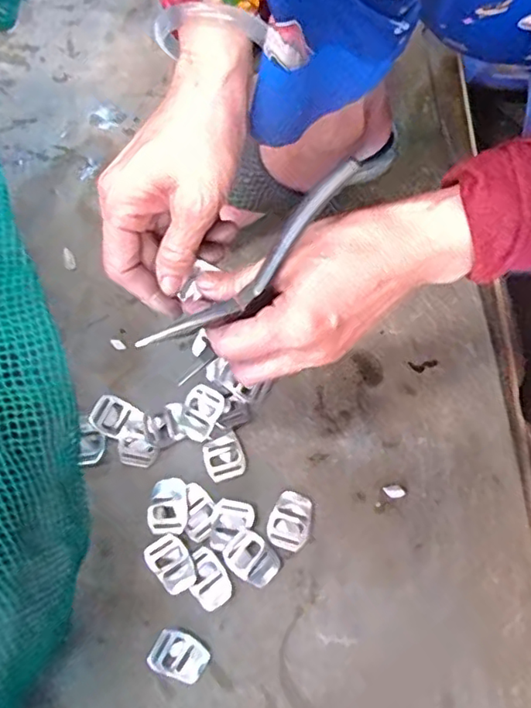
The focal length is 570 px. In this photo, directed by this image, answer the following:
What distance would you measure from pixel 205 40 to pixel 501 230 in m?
0.166

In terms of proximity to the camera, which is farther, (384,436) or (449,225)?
(384,436)

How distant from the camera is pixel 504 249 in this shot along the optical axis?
0.870ft

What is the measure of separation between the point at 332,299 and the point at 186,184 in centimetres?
8.9

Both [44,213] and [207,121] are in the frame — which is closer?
[207,121]

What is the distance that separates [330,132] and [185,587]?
0.338 m

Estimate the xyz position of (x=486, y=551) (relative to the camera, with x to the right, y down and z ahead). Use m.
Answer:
(0.161, 0.144, 0.413)

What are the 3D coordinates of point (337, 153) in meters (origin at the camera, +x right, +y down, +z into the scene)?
(0.053, -0.146, 0.414)

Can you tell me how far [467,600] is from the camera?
40.7cm

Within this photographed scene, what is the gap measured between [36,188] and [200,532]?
12.53 inches

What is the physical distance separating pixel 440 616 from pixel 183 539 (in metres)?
0.192

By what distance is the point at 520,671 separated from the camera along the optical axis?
1.299 feet

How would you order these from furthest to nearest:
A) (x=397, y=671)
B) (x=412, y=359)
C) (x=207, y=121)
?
1. (x=412, y=359)
2. (x=397, y=671)
3. (x=207, y=121)

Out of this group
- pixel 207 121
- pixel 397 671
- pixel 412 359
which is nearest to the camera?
pixel 207 121

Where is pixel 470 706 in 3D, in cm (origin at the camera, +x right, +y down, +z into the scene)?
(14.2, 24.4, 39.1)

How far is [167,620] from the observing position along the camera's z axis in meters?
0.394

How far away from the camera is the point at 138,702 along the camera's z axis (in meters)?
0.389

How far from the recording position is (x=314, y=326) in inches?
10.62

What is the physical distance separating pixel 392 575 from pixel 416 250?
9.87 inches

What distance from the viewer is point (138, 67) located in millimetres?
521

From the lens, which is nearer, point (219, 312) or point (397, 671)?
point (219, 312)

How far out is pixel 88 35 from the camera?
1.736ft

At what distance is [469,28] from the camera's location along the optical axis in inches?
13.81
